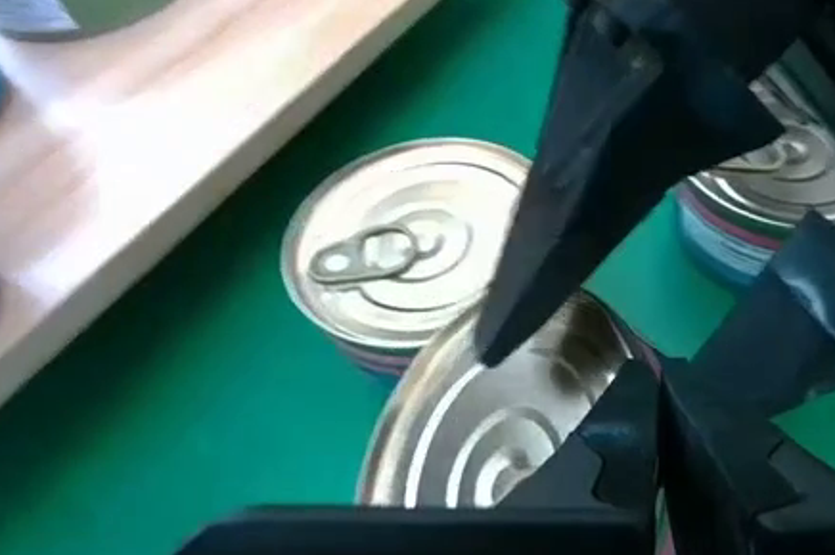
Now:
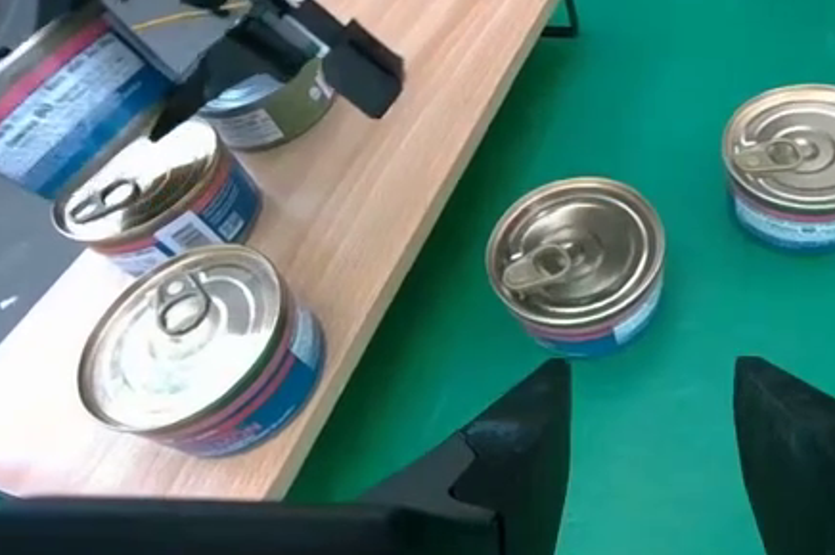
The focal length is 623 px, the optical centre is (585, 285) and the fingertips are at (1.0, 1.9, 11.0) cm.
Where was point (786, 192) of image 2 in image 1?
[753, 201]
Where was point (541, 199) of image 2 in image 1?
[400, 162]
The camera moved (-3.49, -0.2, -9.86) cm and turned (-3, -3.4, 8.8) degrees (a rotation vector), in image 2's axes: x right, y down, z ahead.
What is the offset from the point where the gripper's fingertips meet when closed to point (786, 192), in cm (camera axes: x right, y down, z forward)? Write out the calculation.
In image 1: (753, 201)
Lens distortion: small
With the camera's turn undone = (753, 201) rotated by (3, 3.4, -8.8) degrees = (777, 137)
Parallax in y = 137 - 192 = -55 px
Pixels from centre = 137 - 285 = -148 px
Depth = (focal length * move down - pixels from centre * move ahead) / parallax = (623 * (-0.2) - (-148) * (-9.86)) / (-55) = (-124.6 - 1459.28) / (-55) = -1583.88 / (-55) = 28.8 cm
Right of the camera = (x - centre x) * depth / focal length = (786 - 585) * 28.8 / 623 = 9.3 cm
Down from the camera = (y - centre y) * depth / focal length = (192 - 285) * 28.8 / 623 = -4.3 cm
Offset = (right, down, depth) - fingertips = (9.3, -4.3, 28.8) - (1.0, 1.9, 11.0) = (8.3, -6.2, 17.8) cm
Between the fingers? no
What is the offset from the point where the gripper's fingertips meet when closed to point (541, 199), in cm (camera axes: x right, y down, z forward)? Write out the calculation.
In image 1: (400, 162)
Lens distortion: small
With the camera's turn undone = (400, 162) rotated by (3, 3.4, -8.8) degrees = (419, 157)
Parallax in x = 419 - 541 = -122 px
Pixels from centre = 419 - 585 = -166 px
Depth = (focal length * move right - pixels from centre * move ahead) / parallax = (623 * (-3.49) - (-166) * (-9.86)) / (-122) = (-2174.27 - 1636.76) / (-122) = -3811.03 / (-122) = 31.2 cm
Right of the camera = (x - centre x) * depth / focal length = (541 - 585) * 31.2 / 623 = -2.2 cm
Down from the camera = (y - centre y) * depth / focal length = (199 - 285) * 31.2 / 623 = -4.3 cm
Offset = (right, down, depth) - fingertips = (-2.2, -4.3, 31.2) - (1.0, 1.9, 11.0) = (-3.2, -6.2, 20.2) cm
Between the fingers? no
